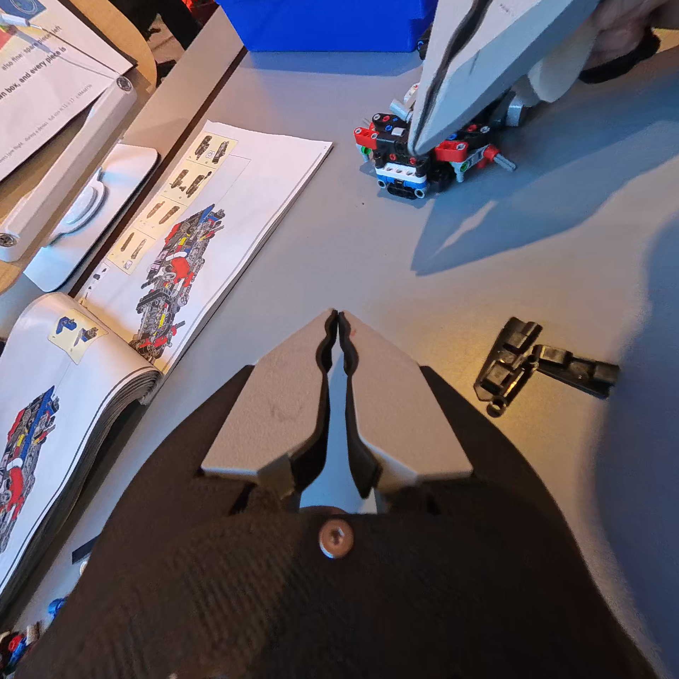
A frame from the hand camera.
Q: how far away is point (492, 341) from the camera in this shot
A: Close to 154 mm.
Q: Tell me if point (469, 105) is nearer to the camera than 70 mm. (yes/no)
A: no
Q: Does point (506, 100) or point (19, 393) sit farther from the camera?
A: Point (19, 393) is more distant.
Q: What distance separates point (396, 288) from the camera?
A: 186 mm from the camera.
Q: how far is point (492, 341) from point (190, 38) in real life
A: 2592 mm
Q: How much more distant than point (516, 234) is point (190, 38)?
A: About 1548 mm further away.
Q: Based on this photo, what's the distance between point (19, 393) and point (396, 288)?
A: The distance is about 348 mm.
